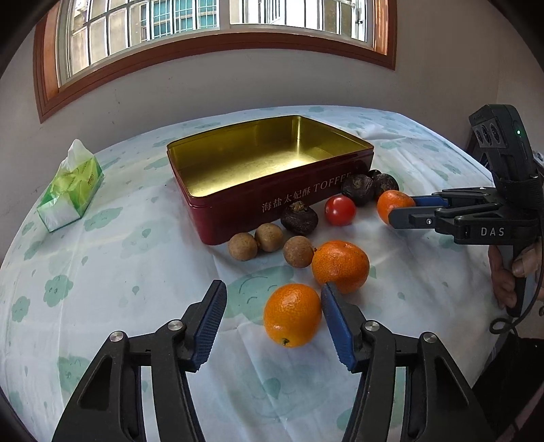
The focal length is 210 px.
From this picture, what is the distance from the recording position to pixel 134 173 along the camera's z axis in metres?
0.306

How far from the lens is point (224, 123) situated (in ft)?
1.562

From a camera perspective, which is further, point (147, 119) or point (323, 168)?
point (147, 119)

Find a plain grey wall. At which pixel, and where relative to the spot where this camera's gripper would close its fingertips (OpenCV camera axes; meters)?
(237, 85), offset (-0.123, -0.535, 0.457)

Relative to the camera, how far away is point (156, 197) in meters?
0.246

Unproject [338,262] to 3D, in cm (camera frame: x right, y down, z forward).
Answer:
(4.3, 2.1, 13.3)

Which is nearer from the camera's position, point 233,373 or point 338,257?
point 233,373

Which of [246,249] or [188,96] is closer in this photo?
[246,249]

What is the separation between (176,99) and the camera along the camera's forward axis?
21.42 inches

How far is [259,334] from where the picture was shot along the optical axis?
12.8 cm

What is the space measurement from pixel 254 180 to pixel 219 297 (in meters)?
0.100

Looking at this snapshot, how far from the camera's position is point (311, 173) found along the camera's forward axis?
0.197m

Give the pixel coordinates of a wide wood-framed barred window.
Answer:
[203,27]

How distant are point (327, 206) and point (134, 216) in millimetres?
227

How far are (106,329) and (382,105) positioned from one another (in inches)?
46.95

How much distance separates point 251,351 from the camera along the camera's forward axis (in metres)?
0.120

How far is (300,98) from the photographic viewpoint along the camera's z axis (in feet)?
2.258

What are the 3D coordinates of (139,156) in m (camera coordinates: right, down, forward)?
(-0.289, -0.158, 0.363)

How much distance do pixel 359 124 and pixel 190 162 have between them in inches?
17.90
